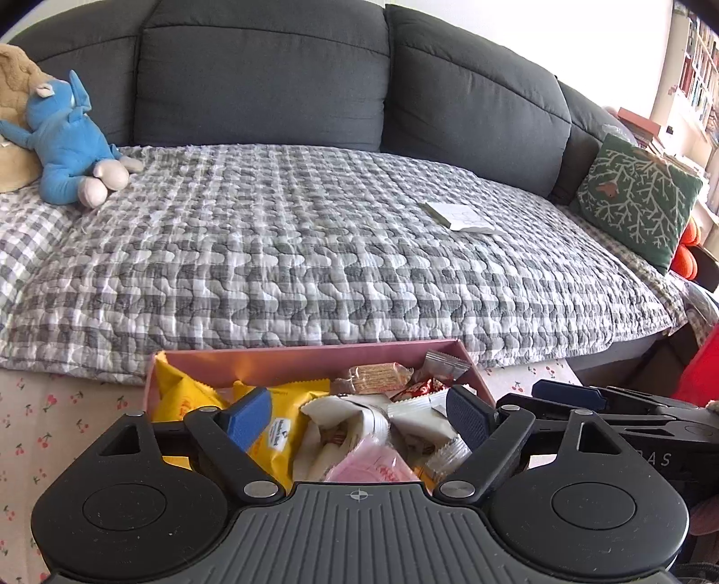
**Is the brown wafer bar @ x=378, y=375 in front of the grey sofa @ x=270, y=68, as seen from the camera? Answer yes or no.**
Yes

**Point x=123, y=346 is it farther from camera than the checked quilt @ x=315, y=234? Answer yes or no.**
No

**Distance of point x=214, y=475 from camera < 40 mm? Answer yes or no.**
No

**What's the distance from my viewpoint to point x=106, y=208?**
32.5 cm

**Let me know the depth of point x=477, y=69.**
64.1 cm

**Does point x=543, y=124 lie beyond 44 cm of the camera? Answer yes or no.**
Yes

